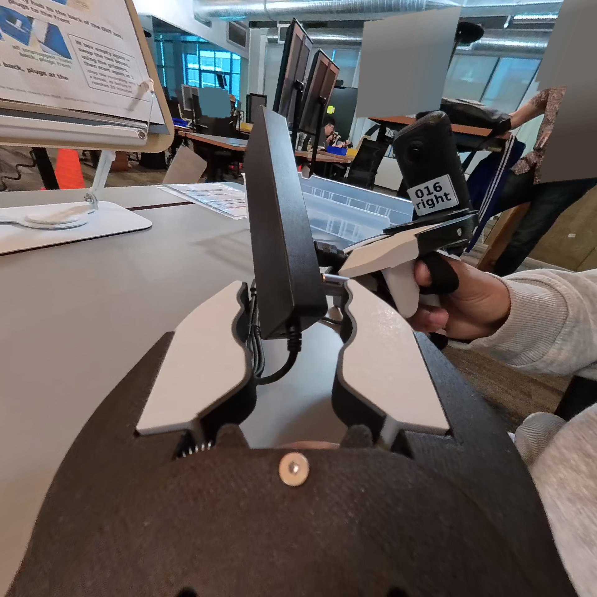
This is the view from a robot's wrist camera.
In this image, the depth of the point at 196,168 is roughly two hundred forty-nine centimetres.
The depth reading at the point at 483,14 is three hundred fifty-two centimetres.
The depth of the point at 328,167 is three hundred seventy-two centimetres.
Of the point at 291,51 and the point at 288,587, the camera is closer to the point at 288,587.
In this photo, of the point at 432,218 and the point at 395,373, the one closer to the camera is the point at 395,373.
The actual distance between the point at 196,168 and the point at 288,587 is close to two hundred ninety-eight centimetres.
